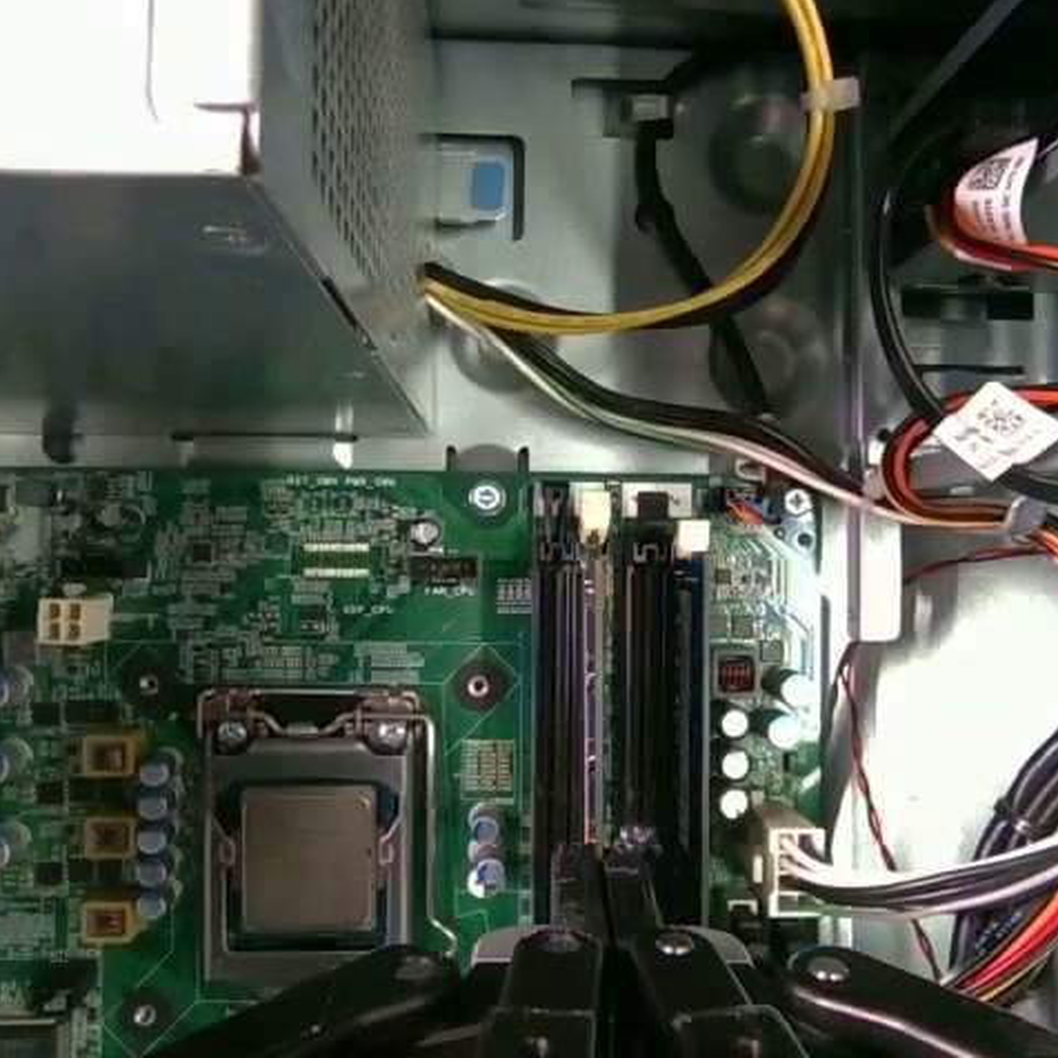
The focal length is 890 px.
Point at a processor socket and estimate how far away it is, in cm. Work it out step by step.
Pixel: (310, 845)
Opposite edges: (306, 785), (306, 936)
Size in pixels = 936 - 785 = 151 px
Actual size ≈ 3.4 cm
Depth = focal length * actual size / size in pixels = 890 * 3.4 / 151 = 20.0 cm
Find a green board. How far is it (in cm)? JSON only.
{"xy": [485, 570], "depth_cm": 20.5}
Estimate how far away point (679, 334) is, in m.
0.218
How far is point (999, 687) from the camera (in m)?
0.226
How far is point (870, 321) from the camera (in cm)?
21.6
